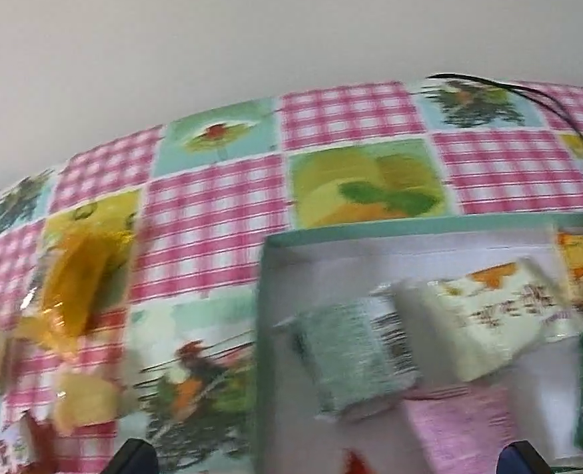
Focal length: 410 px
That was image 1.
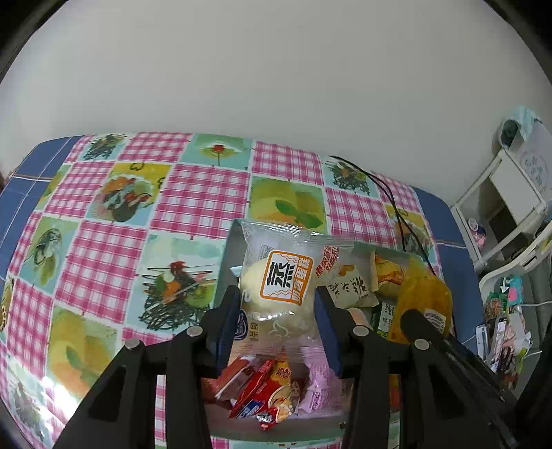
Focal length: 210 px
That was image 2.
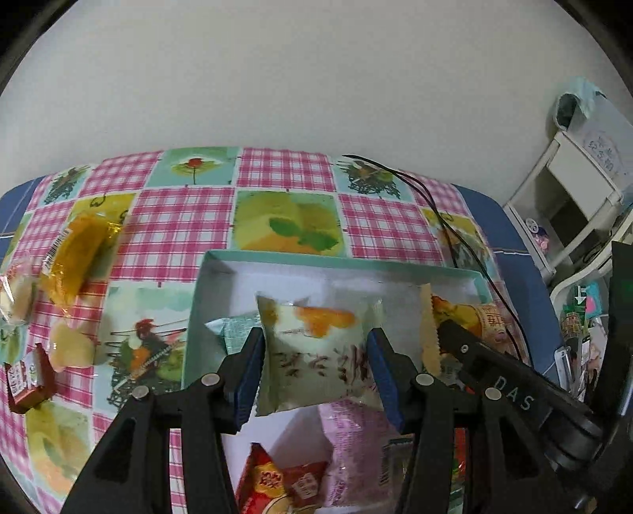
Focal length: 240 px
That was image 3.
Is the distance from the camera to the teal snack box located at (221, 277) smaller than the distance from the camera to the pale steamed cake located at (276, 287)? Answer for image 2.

No

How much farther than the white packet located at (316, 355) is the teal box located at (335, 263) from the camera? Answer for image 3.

9.4 cm farther.

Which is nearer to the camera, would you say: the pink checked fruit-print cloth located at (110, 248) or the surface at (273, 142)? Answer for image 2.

The closer one is the pink checked fruit-print cloth located at (110, 248).

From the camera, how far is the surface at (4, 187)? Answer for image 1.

Roughly 43.6 cm from the viewpoint.

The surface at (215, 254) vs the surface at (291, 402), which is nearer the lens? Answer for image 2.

Looks like the surface at (291, 402).

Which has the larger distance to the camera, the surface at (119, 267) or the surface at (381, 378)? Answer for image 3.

The surface at (119, 267).

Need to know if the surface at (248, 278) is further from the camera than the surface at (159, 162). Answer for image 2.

No

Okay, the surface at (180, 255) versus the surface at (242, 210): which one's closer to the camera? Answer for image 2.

The surface at (180, 255) is the nearer one.

